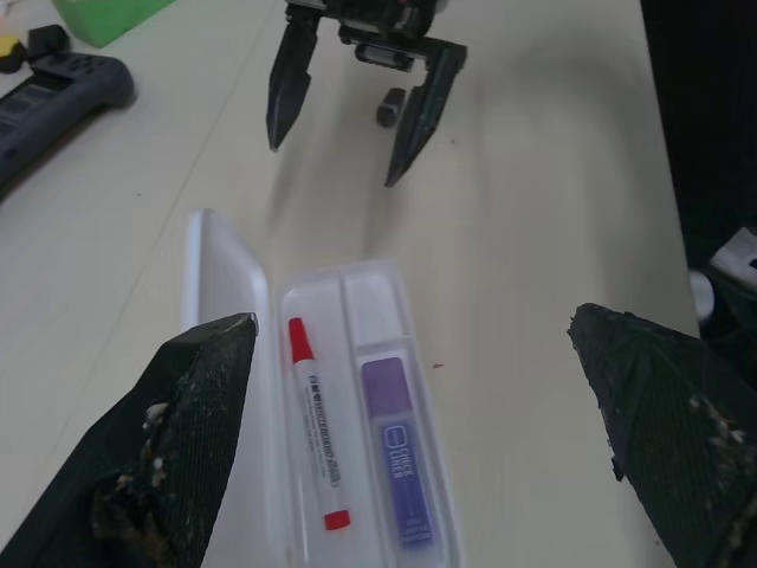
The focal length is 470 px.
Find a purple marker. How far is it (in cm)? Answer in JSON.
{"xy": [385, 385], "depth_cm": 28.7}
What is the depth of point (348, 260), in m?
0.344
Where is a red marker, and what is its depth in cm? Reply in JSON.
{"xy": [329, 490], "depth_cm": 25.9}
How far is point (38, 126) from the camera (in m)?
0.411
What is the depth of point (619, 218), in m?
0.348
